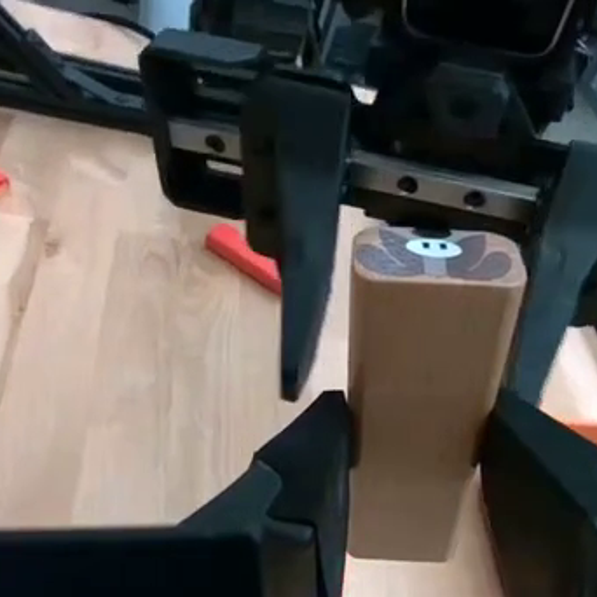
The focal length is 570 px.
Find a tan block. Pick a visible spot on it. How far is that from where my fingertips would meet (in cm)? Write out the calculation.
Where the fingertips would meet: at (409, 412), depth ~ 10.9 cm
Tan block: at (423, 377), depth ~ 9.2 cm
Forward = object depth - fingertip depth = 9.2 - 10.9 = -1.7 cm
Right of the fingertips ~ 0.1 cm
Down from the fingertips ~ -0.8 cm
Distance = sqrt(forward**2 + right**2 + down**2) = sqrt((-1.7)**2 + 0.1**2 + (-0.8)**2) = 1.9 cm
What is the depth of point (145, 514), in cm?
30.8
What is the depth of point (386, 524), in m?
0.11
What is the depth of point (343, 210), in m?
0.54
